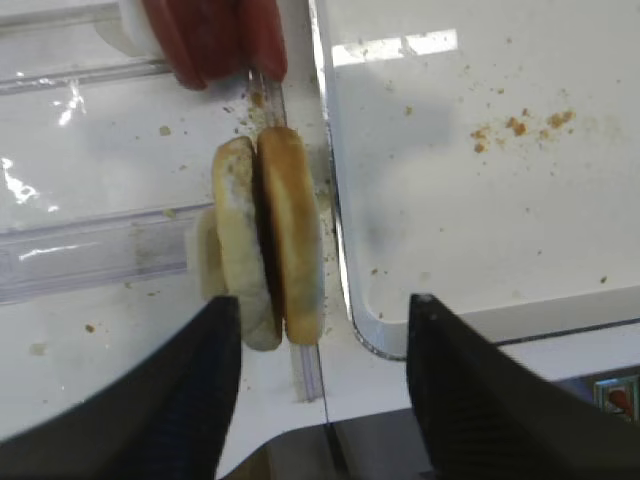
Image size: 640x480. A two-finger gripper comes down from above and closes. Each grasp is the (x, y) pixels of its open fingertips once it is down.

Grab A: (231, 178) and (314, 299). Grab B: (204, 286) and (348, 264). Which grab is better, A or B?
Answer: B

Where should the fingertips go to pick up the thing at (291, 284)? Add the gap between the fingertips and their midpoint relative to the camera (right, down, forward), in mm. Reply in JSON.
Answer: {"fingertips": [[199, 253], [346, 227]], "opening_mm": 59, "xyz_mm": [-19, 9, 195]}

